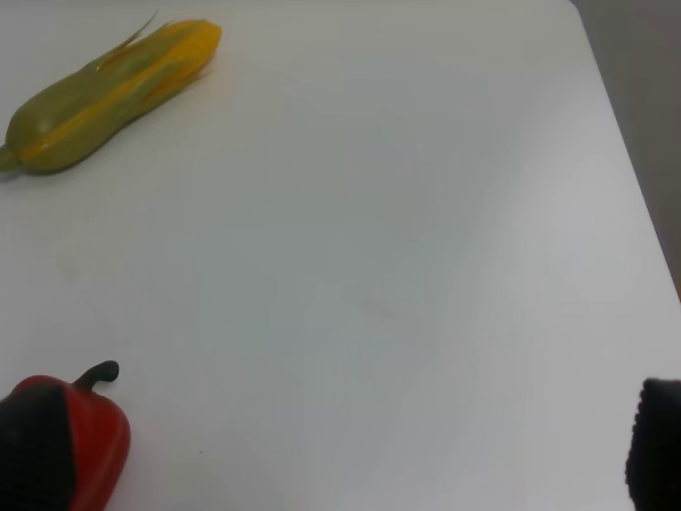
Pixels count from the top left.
Figure out whether the surface at (354, 56) or the surface at (640, 353) is nearer the camera.
A) the surface at (640, 353) B) the surface at (354, 56)
=> A
Which object has the greater depth, the surface at (266, 203) or the surface at (128, 16)?
A) the surface at (128, 16) B) the surface at (266, 203)
=> A
What's the depth to the surface at (599, 160)?
A) 0.455 meters B) 0.245 meters C) 0.846 meters
=> A
How far is the surface at (532, 193) from me, looking through this camera?
A) 0.441 meters B) 0.960 meters
=> A
What's the depth to the surface at (72, 124)?
A) 0.937 meters B) 2.003 meters C) 0.439 meters
=> C
How far are the surface at (532, 193) and the surface at (128, 16) from each other?
A) 0.152 meters B) 0.367 meters C) 0.236 meters D) 0.570 meters
=> B
Please compute the straight-line distance between the surface at (72, 124) and the surface at (640, 353).
A) 0.361 meters B) 0.721 meters C) 1.439 meters
=> A
